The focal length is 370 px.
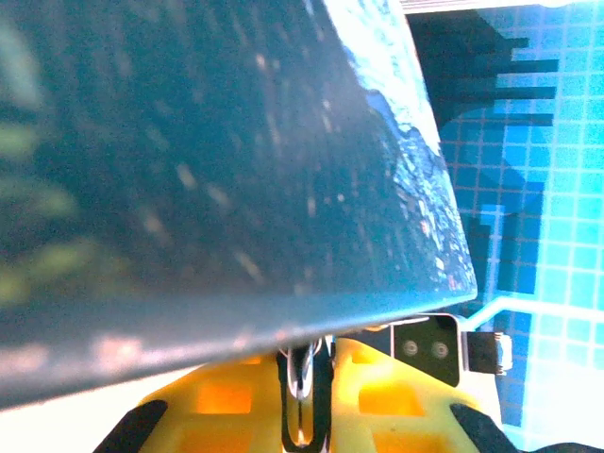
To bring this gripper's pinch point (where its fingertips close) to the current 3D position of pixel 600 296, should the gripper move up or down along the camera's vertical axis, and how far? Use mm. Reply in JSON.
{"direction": "down", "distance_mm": 70}

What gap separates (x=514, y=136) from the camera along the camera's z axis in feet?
1.92

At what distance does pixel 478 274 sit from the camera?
0.59 m

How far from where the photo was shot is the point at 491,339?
0.694 ft

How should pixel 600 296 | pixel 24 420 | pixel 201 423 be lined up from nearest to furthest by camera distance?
pixel 201 423
pixel 24 420
pixel 600 296

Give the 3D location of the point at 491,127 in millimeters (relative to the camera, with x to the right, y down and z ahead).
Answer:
(309, -160, 596)

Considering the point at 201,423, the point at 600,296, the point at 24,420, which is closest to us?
the point at 201,423

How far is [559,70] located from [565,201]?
8.15 inches

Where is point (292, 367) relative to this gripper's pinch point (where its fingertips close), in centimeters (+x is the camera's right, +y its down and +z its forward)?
(-0.3, -0.6, -1.9)

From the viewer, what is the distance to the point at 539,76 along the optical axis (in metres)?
0.58

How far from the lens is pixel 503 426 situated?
1.845 feet

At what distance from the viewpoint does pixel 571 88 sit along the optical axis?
56.3 cm

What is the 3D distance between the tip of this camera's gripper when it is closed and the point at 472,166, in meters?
0.59

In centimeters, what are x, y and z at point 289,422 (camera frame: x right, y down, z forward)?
(-0.2, 3.8, 7.0)

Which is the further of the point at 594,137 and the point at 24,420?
the point at 594,137

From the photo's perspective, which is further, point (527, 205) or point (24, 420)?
point (527, 205)

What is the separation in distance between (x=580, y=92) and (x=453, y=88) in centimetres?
18.4

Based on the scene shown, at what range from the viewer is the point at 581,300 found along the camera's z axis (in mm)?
541

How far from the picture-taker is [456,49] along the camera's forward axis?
0.62 metres

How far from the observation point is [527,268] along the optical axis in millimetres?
567

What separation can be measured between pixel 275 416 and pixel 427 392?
28 mm

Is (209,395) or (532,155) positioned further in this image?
(532,155)

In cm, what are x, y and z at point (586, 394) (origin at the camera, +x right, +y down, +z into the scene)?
(41.7, 24.6, 53.2)

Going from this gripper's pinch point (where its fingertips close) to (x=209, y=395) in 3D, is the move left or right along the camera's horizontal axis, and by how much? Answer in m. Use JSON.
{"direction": "left", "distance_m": 0.019}

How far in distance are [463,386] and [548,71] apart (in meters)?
0.58

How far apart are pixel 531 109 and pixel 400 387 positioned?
654mm
